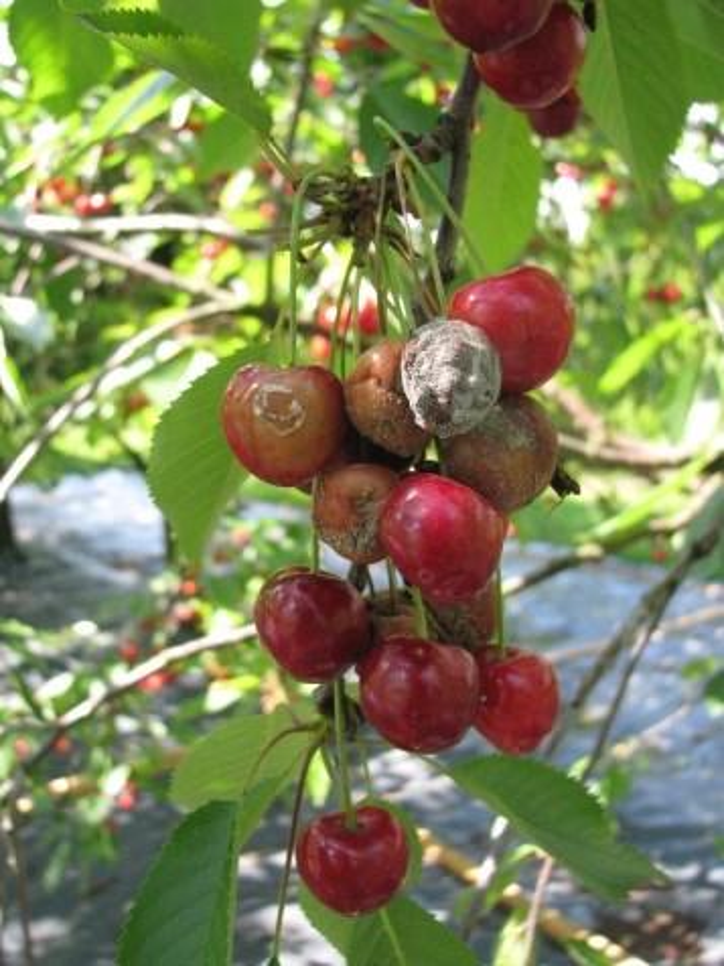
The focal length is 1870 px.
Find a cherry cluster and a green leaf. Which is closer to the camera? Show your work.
Cherry cluster: at (410, 534), depth ≈ 29.7 cm
Green leaf: at (197, 457), depth ≈ 36.9 cm
Comparison: 29.7 < 36.9
Closer: cherry cluster
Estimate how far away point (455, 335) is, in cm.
29.1
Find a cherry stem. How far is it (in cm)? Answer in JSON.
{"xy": [291, 849], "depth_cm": 34.3}
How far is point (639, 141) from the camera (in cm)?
36.8
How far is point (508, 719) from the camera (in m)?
0.347
